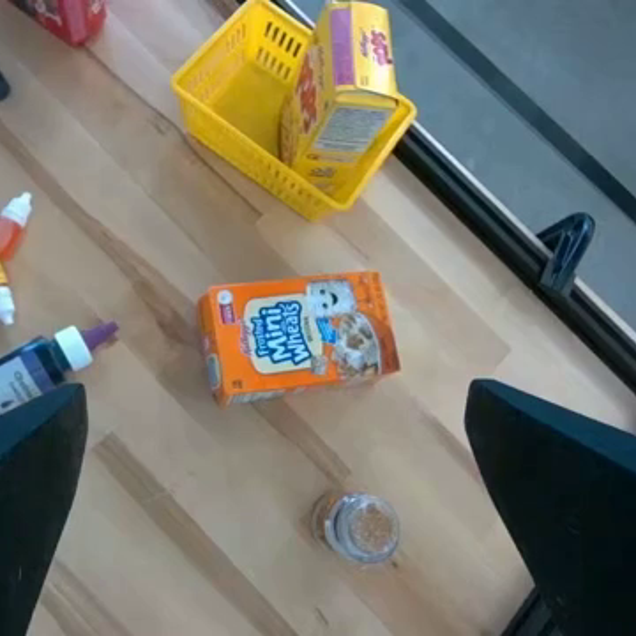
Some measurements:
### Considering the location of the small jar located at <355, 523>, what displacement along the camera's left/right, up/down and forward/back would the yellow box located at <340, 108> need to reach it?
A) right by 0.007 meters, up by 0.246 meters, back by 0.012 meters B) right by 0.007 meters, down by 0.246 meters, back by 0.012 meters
B

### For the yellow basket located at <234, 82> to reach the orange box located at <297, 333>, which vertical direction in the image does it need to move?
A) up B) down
B

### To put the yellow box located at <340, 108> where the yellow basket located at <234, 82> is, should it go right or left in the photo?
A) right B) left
B

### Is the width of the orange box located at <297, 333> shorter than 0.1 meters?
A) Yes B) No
A

